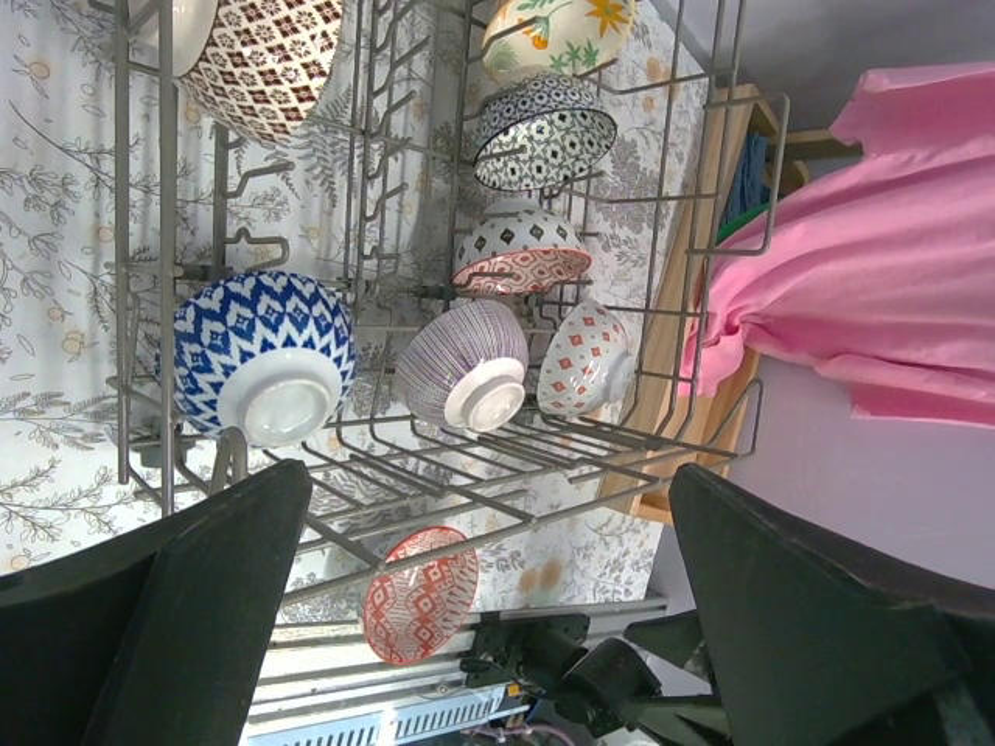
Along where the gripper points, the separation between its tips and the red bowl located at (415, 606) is 0.10m.
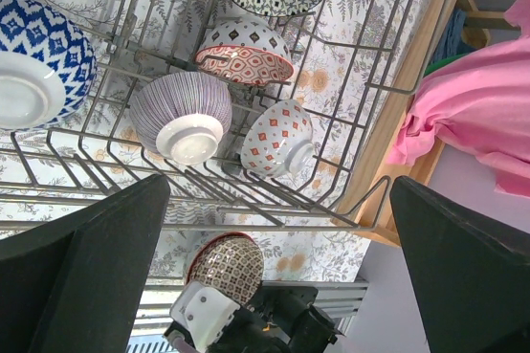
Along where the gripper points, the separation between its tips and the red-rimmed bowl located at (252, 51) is 0.25m.
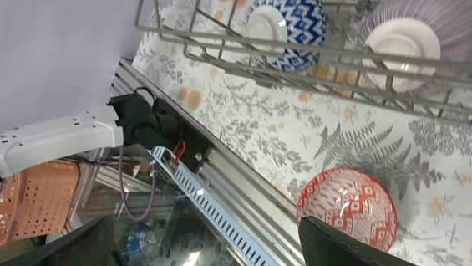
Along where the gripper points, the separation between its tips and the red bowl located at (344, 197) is 0.14m.
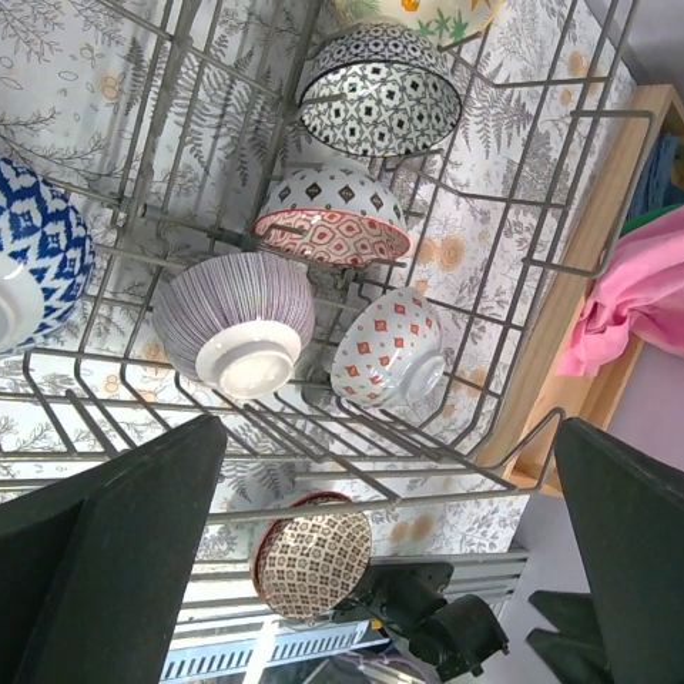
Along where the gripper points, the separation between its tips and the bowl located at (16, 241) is 0.12m.
